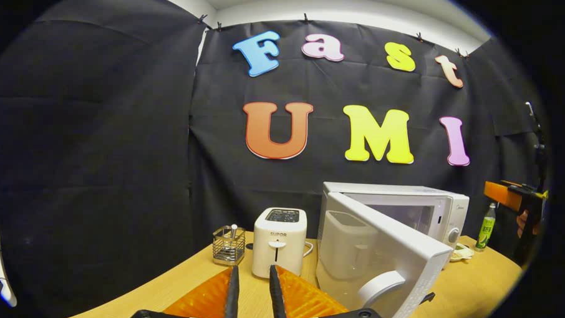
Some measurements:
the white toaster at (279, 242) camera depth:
0.38 meters
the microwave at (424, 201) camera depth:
0.38 meters
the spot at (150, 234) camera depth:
0.62 meters
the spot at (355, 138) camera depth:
0.83 meters
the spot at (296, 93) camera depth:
0.89 meters
